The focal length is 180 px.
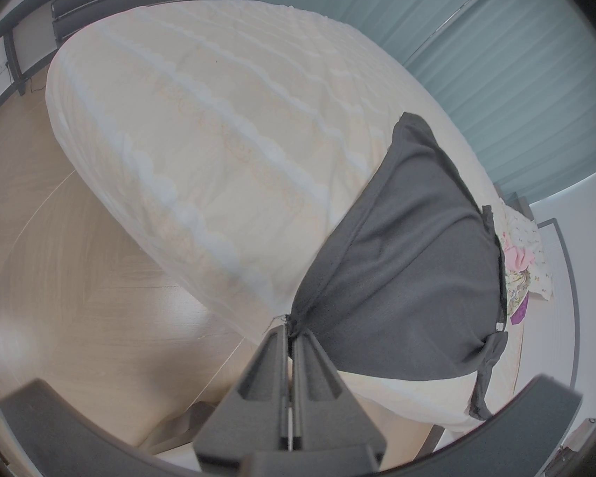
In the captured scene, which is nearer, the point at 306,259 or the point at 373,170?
the point at 306,259

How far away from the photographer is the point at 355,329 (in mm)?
129

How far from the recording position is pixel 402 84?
45.5 cm

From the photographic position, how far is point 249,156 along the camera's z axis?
0.118 meters

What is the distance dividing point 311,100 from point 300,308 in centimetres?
20.7

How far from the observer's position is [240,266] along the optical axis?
109 mm

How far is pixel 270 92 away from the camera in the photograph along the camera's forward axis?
148 mm

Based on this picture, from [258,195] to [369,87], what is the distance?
34.9 centimetres

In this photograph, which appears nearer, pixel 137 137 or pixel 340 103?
pixel 137 137

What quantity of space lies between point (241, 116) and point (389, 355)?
0.240 meters

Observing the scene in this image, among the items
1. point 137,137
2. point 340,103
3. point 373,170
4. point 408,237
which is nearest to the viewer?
point 137,137

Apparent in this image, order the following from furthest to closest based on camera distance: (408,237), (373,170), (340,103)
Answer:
(340,103), (373,170), (408,237)

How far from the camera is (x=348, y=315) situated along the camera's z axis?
4.97 inches

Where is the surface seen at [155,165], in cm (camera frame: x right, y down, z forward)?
(-9.4, -4.8, 9.5)

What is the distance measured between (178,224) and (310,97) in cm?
19.0

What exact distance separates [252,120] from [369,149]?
0.429 ft

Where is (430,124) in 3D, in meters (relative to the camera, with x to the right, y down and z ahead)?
(0.394, -0.331, 0.408)

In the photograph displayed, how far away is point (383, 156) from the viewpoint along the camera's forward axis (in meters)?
0.193

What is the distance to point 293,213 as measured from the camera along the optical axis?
12.1cm

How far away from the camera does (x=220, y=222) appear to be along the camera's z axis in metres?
0.105

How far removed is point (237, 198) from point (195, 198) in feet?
0.087

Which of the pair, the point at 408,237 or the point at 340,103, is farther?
the point at 340,103

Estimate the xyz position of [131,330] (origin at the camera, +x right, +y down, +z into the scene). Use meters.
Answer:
(-0.478, 0.268, 0.368)
